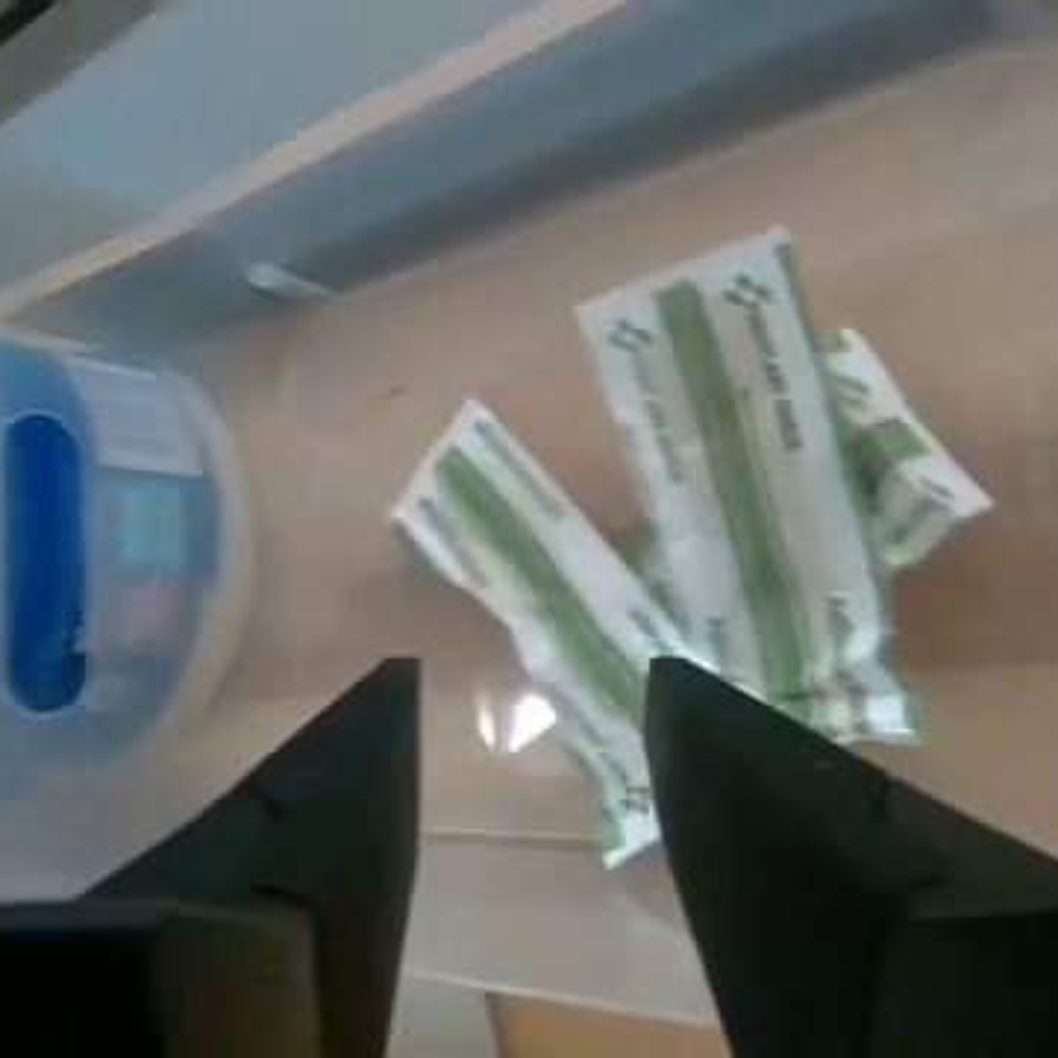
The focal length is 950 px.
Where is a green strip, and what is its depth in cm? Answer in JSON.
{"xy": [747, 504], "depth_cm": 15.1}
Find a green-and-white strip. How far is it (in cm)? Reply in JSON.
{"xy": [486, 515], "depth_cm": 18.4}
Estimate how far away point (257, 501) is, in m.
0.23
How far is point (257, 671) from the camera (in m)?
0.23
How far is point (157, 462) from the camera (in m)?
0.21
